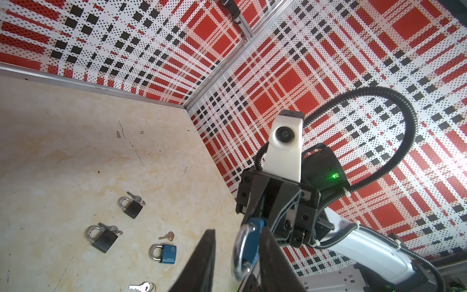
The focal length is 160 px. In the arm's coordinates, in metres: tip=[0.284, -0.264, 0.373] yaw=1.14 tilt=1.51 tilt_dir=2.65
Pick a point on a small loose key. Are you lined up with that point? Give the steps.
Small loose key: pixel (168, 235)
Going straight down, the gripper lands: below the image
Error right in the image ≈ 0.106 m
Error up in the image ≈ 0.204 m
Image right, in the arm's axes = (cos(yaw), sin(yaw)) = (cos(1.14), sin(1.14)) = (0.418, 0.909)
Image up, in the arm's axes = (-sin(yaw), cos(yaw)) = (-0.909, 0.418)
Move = error right · image right + error up · image up = 0.106 · (0.418, 0.909) + 0.204 · (-0.909, 0.418) = (-0.141, 0.182) m
Target = tip + move = (0.284, -0.264) + (-0.141, 0.182) = (0.143, -0.082) m
Distance to move = √((-0.141)² + 0.182²) = 0.230 m
Lined up (within 0.02 m)? 0.230 ≥ 0.02, so no
